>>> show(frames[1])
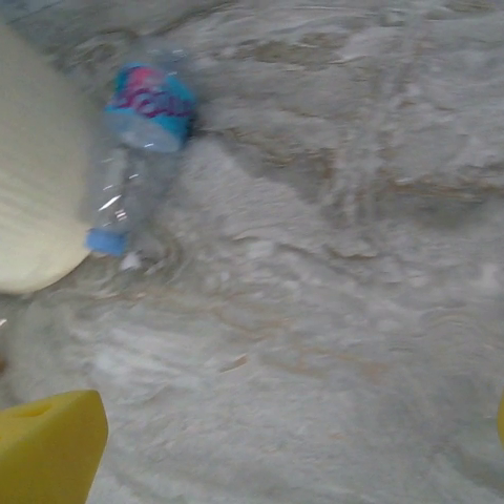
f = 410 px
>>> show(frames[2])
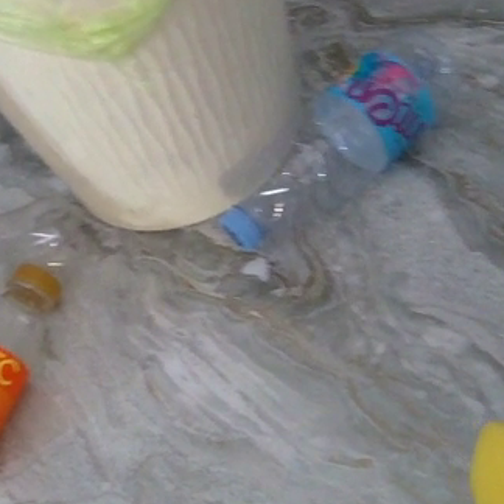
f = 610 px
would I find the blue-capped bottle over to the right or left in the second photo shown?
right

